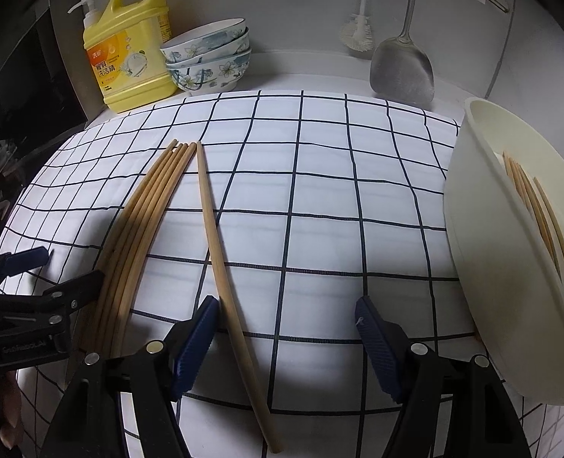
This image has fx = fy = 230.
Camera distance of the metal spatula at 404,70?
0.220 metres.

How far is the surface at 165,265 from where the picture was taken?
0.135 metres.

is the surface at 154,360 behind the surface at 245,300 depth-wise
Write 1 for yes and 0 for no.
0

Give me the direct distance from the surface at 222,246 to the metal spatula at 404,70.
0.301 metres.

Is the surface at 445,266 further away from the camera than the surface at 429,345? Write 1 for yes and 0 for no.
1

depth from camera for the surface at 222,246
0.141 metres.

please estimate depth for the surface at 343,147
0.194 metres.

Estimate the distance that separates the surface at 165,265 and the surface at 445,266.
0.184 metres.

